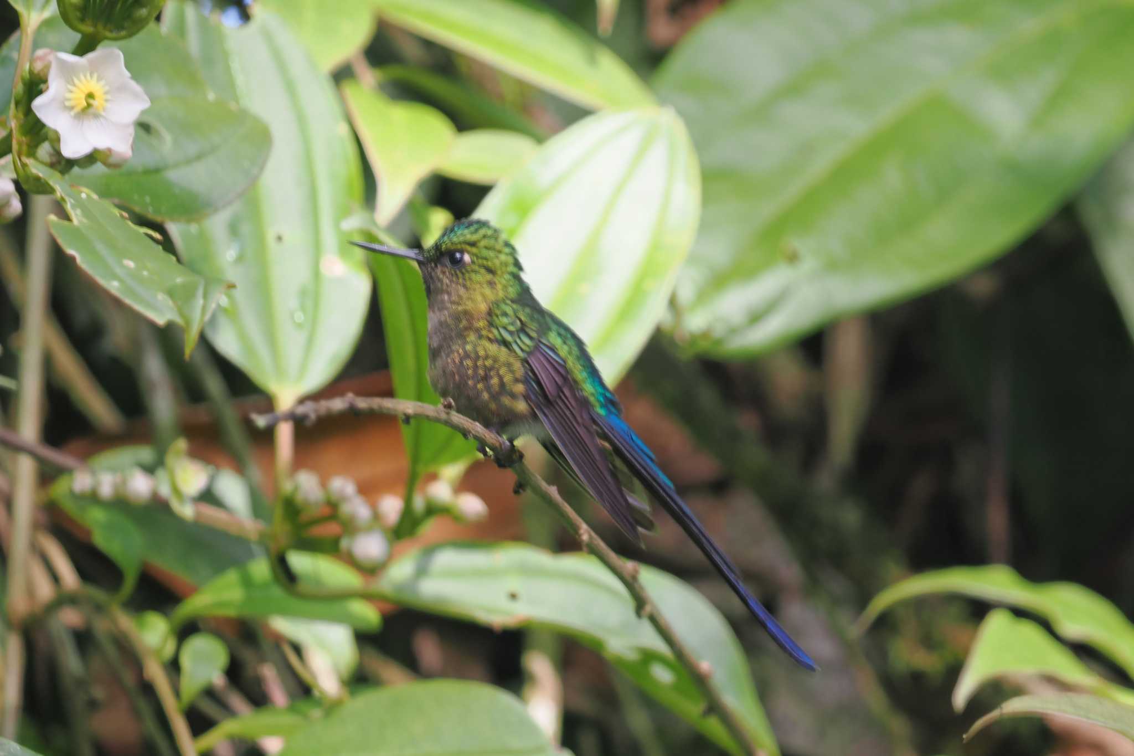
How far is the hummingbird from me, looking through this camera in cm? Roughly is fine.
41 cm
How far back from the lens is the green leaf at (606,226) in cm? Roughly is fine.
48 cm
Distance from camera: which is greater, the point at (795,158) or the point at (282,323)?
the point at (795,158)
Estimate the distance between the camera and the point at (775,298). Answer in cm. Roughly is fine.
56 cm
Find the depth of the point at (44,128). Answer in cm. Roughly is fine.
33 cm
